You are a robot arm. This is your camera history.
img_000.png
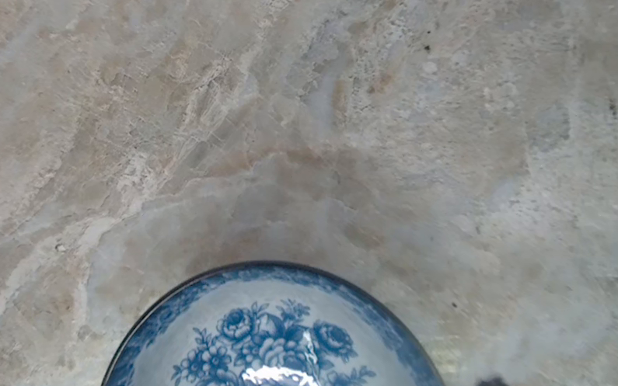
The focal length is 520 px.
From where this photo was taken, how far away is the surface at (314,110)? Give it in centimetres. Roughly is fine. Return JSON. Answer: {"answer_cm": 23}
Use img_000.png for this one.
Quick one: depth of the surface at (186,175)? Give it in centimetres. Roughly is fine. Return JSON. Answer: {"answer_cm": 23}
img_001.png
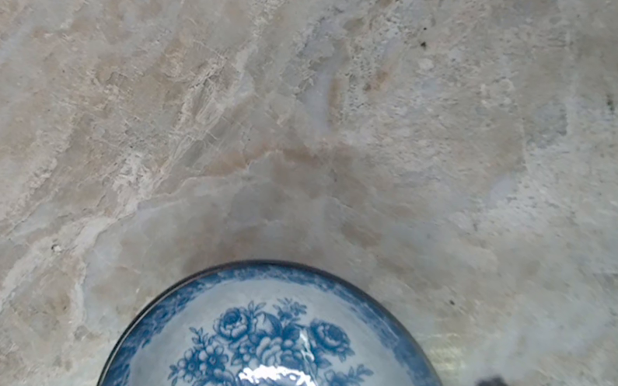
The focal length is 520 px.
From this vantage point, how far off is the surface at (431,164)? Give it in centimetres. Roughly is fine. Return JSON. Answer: {"answer_cm": 23}
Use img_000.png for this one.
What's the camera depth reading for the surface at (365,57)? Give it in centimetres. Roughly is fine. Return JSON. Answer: {"answer_cm": 23}
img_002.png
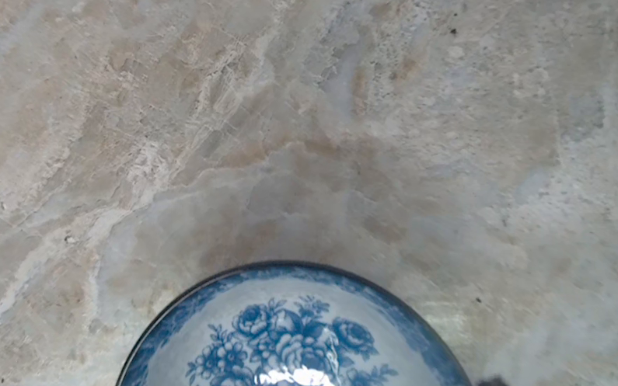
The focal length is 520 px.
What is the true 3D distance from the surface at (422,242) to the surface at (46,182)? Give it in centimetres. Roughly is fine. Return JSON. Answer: {"answer_cm": 16}
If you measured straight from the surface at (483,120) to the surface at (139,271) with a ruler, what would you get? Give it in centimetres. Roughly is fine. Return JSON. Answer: {"answer_cm": 15}
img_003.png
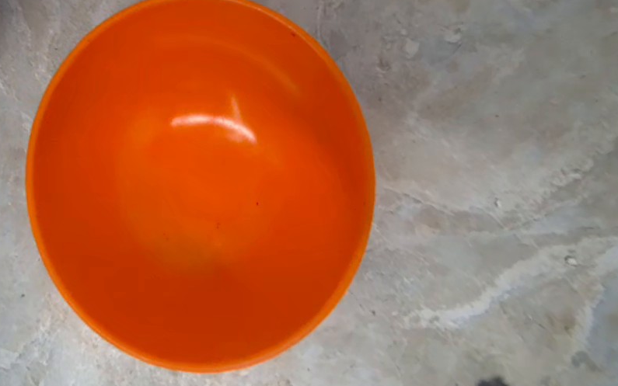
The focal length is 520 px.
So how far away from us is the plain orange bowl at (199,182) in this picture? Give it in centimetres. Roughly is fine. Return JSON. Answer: {"answer_cm": 21}
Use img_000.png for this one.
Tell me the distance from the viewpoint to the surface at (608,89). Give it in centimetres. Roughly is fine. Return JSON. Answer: {"answer_cm": 24}
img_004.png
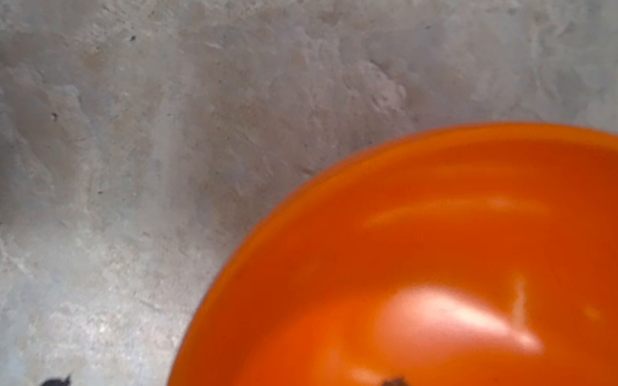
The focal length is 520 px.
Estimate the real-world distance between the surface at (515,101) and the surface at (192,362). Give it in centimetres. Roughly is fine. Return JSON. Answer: {"answer_cm": 10}
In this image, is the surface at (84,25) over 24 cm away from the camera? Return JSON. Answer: {"answer": false}
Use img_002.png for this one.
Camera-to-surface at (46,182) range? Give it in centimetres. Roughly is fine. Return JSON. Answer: {"answer_cm": 21}
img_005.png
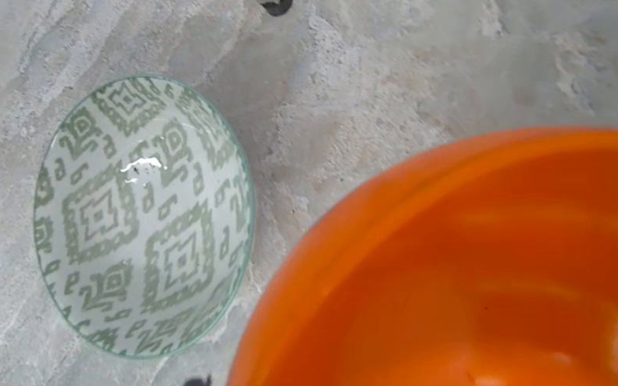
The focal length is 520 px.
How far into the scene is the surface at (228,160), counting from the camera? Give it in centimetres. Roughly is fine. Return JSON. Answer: {"answer_cm": 27}
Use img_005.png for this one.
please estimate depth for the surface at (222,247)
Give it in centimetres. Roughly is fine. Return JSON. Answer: {"answer_cm": 27}
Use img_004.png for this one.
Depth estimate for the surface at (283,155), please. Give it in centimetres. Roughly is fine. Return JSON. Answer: {"answer_cm": 14}
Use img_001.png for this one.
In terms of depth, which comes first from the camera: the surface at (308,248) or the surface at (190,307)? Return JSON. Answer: {"answer": "surface at (190,307)"}
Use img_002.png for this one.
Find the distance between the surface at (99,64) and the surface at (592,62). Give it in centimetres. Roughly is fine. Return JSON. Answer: {"answer_cm": 20}
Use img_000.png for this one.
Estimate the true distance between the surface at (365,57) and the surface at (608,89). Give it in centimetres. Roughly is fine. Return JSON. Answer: {"answer_cm": 10}
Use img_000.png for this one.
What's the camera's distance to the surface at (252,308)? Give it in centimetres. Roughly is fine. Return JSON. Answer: {"answer_cm": 21}
